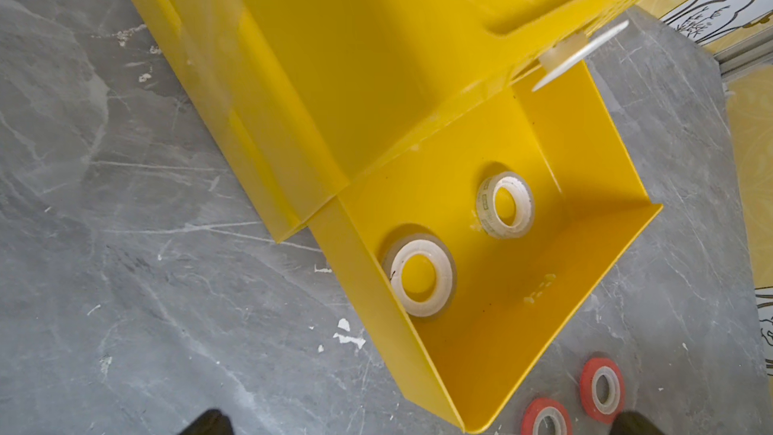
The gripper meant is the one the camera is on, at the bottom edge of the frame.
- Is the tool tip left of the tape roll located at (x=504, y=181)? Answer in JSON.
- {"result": true}
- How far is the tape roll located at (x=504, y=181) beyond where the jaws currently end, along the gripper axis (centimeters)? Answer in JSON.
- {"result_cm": 18.4}
